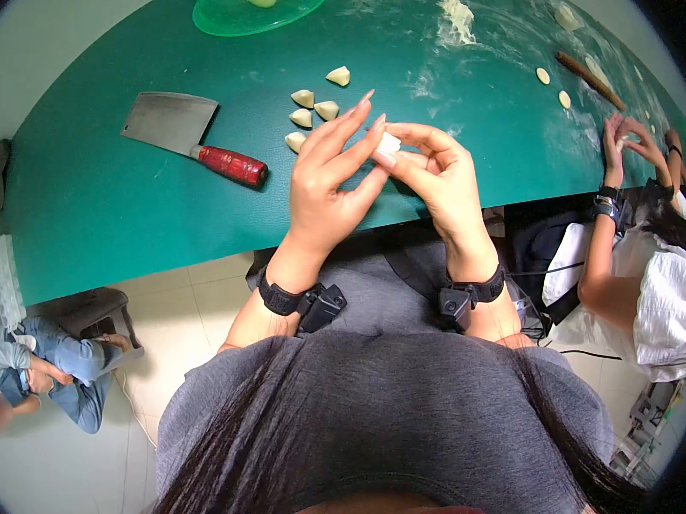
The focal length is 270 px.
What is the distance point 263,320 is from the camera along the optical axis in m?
0.309

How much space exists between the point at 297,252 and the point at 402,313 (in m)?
0.161

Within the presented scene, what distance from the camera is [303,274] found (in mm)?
278

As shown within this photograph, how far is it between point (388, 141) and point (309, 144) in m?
0.072

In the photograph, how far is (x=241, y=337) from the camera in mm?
316

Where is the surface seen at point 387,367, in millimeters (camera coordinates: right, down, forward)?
(40, 96, 215)

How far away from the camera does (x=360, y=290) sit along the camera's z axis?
35.0 cm

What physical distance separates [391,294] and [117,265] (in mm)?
422

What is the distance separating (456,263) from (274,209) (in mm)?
214

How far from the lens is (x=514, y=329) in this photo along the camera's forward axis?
0.286 meters

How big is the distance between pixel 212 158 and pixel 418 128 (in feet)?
0.731

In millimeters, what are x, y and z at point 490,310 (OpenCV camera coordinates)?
(176, 62, 273)

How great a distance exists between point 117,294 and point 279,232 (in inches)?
47.23

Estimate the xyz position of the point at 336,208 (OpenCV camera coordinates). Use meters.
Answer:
(-0.005, -0.043, 0.234)

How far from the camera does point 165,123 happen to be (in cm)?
27.4

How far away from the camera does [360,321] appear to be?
1.100 feet

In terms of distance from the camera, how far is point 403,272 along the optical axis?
437 millimetres

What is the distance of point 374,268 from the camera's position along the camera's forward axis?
45.7 cm
